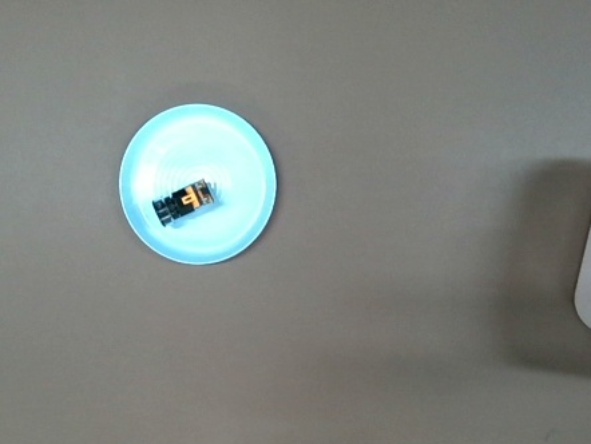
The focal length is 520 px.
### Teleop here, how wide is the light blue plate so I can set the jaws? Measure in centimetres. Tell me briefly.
18.5 centimeters wide.

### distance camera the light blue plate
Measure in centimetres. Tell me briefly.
The depth is 61.0 centimeters.

